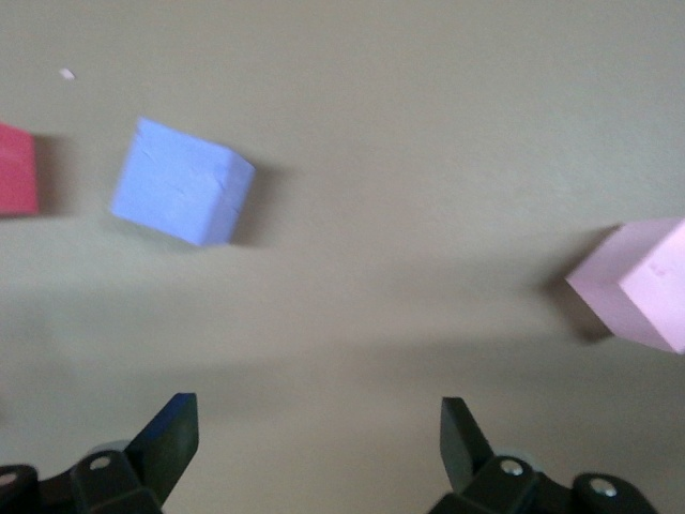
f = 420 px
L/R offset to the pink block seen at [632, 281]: Right 0.19 metres
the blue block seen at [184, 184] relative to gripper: Left 0.09 metres, up 0.10 metres, forward 0.10 metres
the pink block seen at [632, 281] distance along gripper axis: 0.09 metres
